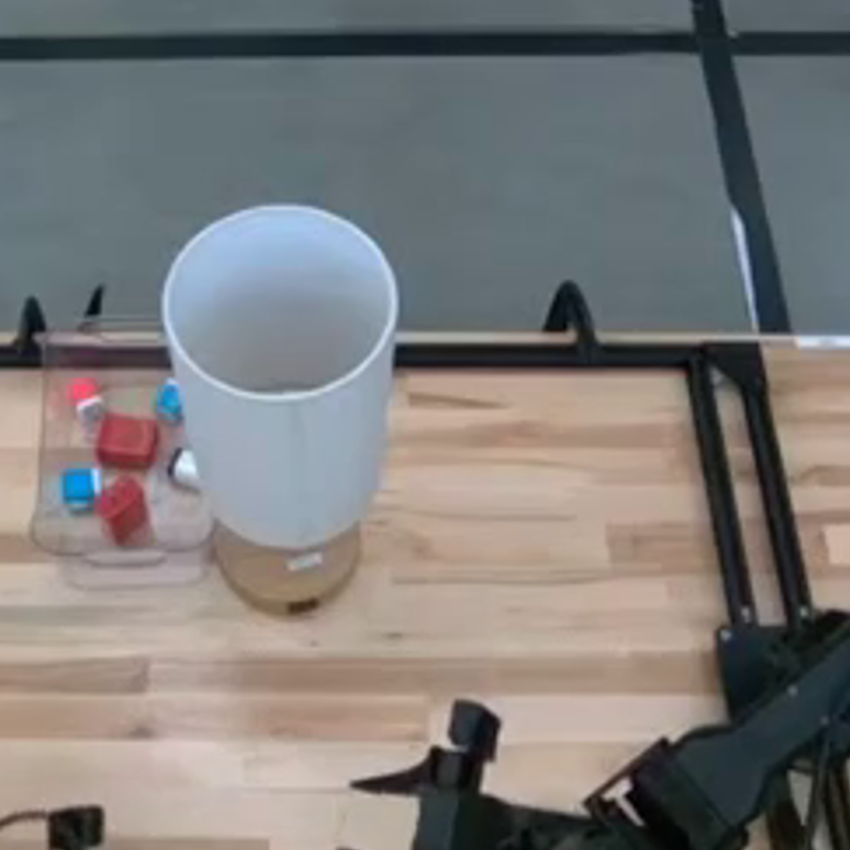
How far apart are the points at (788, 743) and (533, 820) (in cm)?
16.0
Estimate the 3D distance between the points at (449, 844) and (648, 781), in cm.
12.6
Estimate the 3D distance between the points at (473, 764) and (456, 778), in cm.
2.3
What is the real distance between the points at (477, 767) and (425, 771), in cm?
3.8
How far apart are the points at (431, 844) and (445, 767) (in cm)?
8.4
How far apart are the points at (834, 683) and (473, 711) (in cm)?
22.2
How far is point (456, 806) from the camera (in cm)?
68.2
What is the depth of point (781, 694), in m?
0.654
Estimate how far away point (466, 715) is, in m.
0.755
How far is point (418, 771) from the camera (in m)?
0.769
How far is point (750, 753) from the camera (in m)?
0.655
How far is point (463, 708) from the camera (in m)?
0.759
